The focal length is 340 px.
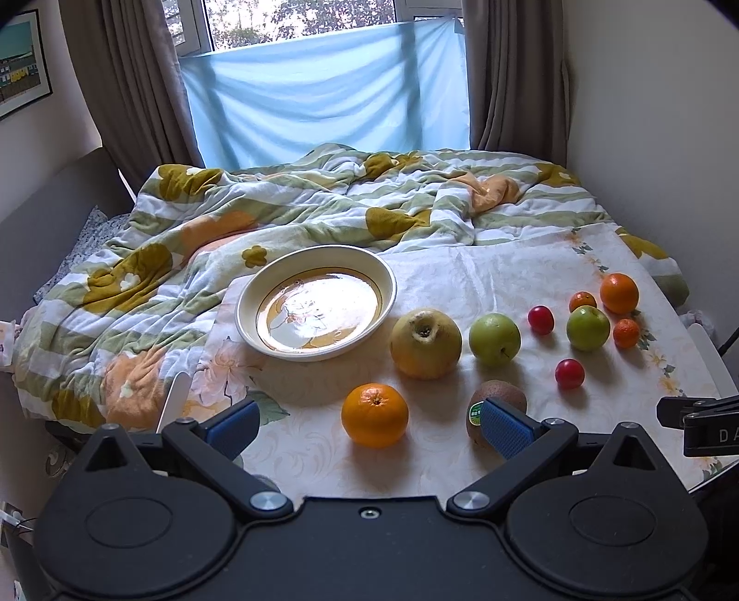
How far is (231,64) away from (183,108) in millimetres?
293

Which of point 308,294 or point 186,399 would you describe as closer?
point 186,399

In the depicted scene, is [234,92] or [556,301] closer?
[556,301]

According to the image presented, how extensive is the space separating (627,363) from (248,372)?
43.5 centimetres

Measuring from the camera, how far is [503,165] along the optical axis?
110.0 cm

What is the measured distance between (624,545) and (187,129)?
1.661 meters

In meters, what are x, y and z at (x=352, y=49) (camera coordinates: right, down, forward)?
(-0.073, -1.168, 1.130)

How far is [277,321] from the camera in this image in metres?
0.412

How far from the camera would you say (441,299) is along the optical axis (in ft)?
1.363

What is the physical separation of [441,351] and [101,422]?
806 mm

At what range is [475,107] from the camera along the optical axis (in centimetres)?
122.5

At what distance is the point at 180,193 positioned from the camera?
0.960 m

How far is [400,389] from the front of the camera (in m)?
0.335

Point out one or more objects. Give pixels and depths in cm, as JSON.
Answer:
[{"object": "large orange", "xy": [375, 415], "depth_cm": 27.0}]

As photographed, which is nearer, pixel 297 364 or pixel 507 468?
pixel 507 468

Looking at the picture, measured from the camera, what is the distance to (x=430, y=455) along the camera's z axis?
0.283m

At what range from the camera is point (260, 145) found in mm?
1417

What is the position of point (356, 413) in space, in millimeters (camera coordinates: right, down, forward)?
(-10, 74, 273)
